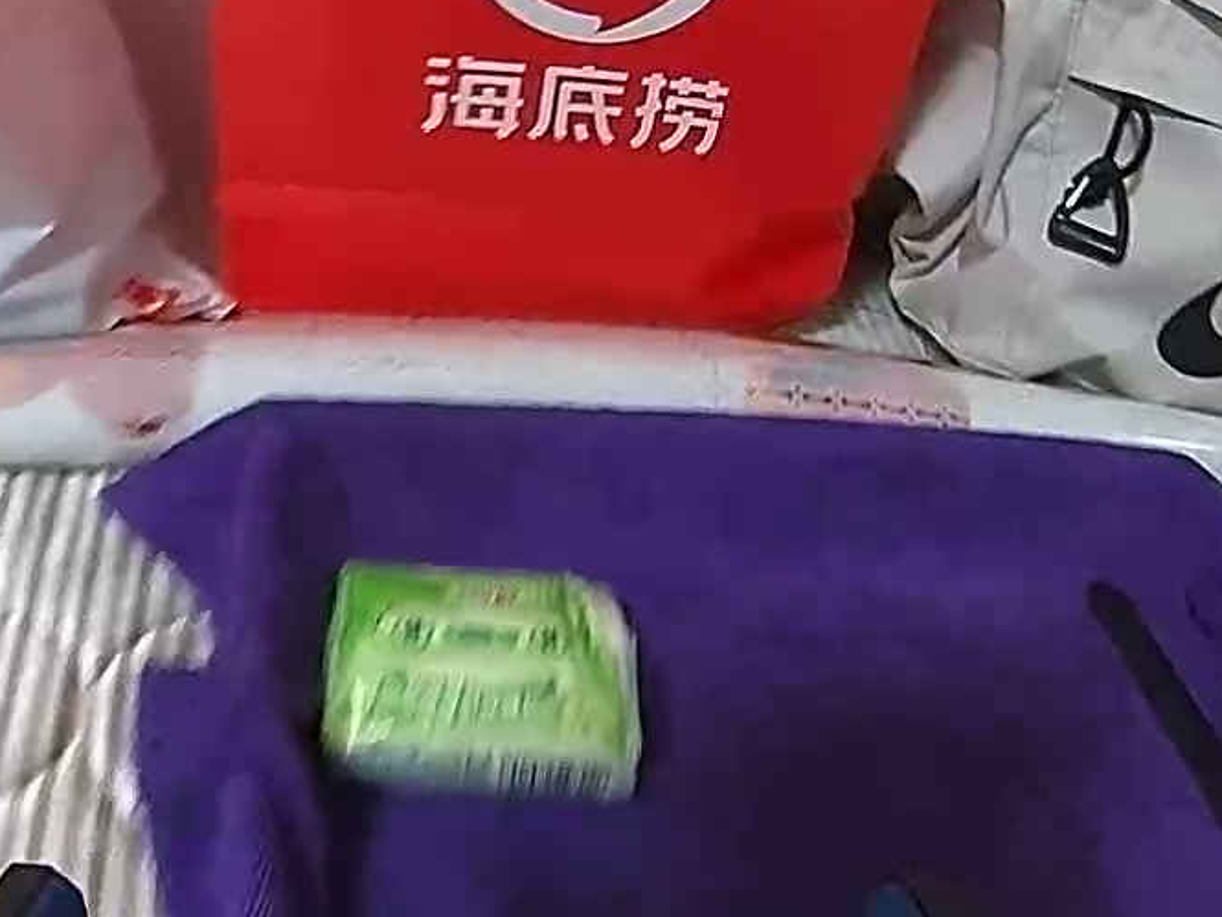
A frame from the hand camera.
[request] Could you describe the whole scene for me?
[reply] A purple cloth covers most of the lower part of the view, with a slightly blurry green packet resting on it and a dark, thin strip over at the right. Behind it runs a white band with pinkish patterns, and beyond that are a shiny pale bag, a red bag with Chinese writing and a light grey fabric bag with a black clip. Pale ribbed fabric shows at the left.
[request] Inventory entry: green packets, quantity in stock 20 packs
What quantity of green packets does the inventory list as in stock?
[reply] 20 packs
[request] what is distance of the grey Nike bag @ 1195,260 to the camera
(in inches) Just the number.
[reply] 14.0
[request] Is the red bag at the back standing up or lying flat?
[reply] Standing upright
[request] How broad is the green tissue pack @ 482,677? (in inches) Just the number.
[reply] 2.9
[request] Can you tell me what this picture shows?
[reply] A green packet lies on a purple cloth, with a red bag bearing white Chinese characters and a pale grey bag behind it.
